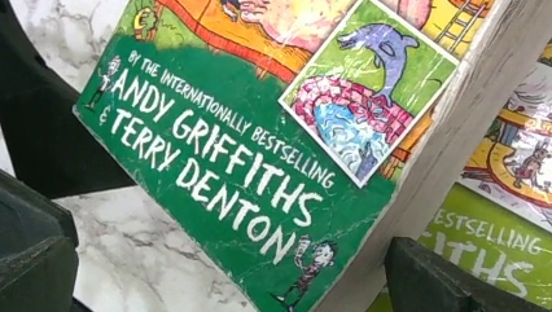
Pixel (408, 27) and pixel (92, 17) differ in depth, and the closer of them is pixel (408, 27).
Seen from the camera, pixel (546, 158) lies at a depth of 14.6 cm.
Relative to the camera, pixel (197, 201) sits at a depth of 16.3 cm.
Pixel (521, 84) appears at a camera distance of 15.2 cm.
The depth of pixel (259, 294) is 14.6 cm.
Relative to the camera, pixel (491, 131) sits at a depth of 15.4 cm.
